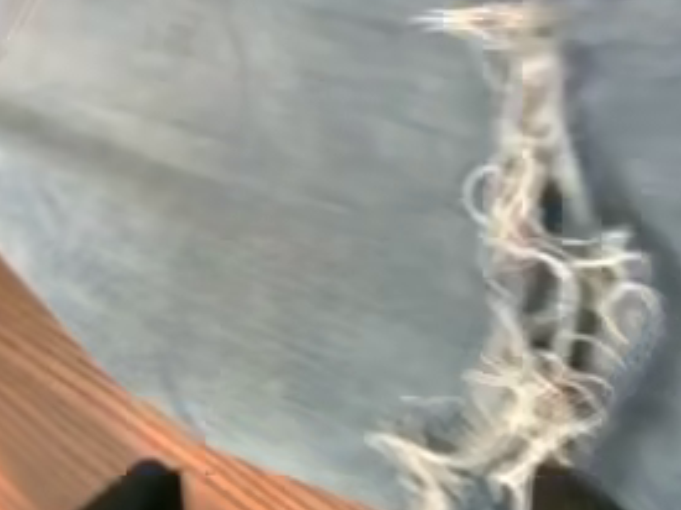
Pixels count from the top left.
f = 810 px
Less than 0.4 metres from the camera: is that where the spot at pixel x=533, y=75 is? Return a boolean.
True

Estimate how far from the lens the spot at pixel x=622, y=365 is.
Roughly 0.166 metres.

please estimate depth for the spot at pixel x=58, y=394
It's about 0.310 metres away.

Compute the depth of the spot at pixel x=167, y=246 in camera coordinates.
Maybe 0.220 metres.

